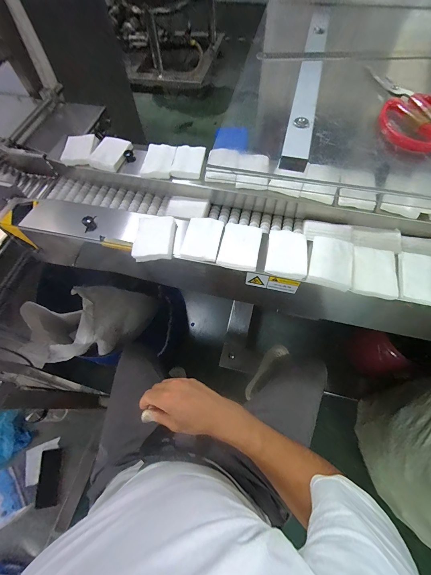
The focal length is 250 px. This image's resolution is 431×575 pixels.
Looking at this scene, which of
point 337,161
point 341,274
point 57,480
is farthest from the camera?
point 57,480

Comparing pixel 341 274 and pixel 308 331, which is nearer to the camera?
pixel 341 274

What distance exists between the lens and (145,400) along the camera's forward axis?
1.367ft

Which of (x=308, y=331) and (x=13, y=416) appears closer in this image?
(x=13, y=416)

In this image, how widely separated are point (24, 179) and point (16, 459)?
2.930ft

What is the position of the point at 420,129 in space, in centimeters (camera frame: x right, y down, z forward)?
(23.2, -17.9, 28.0)

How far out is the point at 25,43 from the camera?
81.0 centimetres

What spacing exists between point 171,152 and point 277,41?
0.991 feet

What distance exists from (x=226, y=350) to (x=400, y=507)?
0.78 metres

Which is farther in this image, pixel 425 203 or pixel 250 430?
pixel 425 203

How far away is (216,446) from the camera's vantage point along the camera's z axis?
53.6cm

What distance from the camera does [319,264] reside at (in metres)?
0.45

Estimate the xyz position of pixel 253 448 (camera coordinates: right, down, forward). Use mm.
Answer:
(55, 238, 364)

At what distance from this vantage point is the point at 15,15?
2.423ft

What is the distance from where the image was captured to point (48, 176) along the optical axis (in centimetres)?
68.8

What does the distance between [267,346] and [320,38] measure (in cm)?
103.6

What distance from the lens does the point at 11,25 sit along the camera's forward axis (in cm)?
77.2

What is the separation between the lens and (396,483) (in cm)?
76.3

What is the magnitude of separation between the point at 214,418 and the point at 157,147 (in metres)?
0.62

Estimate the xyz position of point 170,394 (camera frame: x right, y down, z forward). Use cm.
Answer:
(-7.0, 16.9, 38.9)

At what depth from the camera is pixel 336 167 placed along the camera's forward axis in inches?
10.44

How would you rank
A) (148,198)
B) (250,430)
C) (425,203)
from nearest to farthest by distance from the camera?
1. (250,430)
2. (425,203)
3. (148,198)

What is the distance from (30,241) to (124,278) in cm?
31.9
